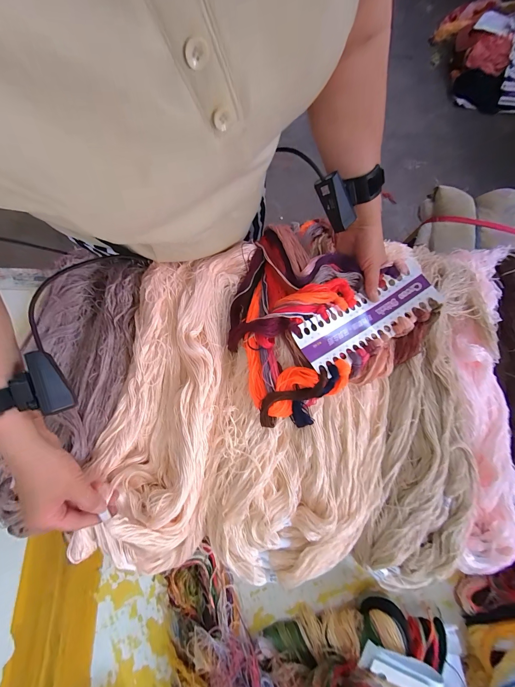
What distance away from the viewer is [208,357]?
0.42 m

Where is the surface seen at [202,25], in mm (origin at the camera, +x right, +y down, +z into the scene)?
(-29, -165, 144)

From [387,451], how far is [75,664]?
0.57 meters

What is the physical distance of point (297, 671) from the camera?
395mm

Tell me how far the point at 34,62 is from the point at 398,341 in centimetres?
45.0

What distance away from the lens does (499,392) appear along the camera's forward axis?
458 mm

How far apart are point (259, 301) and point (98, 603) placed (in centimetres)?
53.5

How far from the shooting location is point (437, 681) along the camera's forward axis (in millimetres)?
350

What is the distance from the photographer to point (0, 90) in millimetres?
127

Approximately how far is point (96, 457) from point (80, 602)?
0.24m

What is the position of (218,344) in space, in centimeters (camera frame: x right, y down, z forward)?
(-6.1, 0.2, 43.7)

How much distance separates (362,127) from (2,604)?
36.43 inches

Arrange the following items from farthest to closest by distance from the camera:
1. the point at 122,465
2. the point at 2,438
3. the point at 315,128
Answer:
the point at 122,465 → the point at 315,128 → the point at 2,438

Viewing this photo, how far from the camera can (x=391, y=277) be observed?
0.44 metres

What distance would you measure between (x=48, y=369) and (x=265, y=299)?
285 mm

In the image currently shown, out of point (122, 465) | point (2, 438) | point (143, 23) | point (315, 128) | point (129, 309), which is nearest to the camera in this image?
point (143, 23)

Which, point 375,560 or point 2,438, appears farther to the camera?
point 375,560

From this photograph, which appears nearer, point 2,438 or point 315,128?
point 2,438

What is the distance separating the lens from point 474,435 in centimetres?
43.7

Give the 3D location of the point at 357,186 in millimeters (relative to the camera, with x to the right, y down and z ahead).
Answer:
(133, -209, 371)

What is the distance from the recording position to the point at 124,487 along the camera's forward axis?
0.39 meters

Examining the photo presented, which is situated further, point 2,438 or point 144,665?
point 144,665

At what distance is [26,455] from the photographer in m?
0.29
